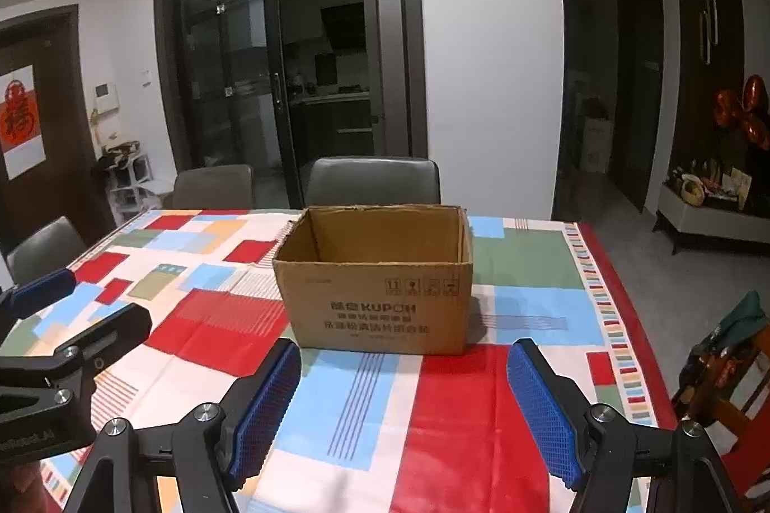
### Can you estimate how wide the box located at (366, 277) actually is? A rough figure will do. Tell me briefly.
Somewhere near 227 millimeters.

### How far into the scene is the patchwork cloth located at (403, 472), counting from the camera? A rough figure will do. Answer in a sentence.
It's 301 millimeters away.

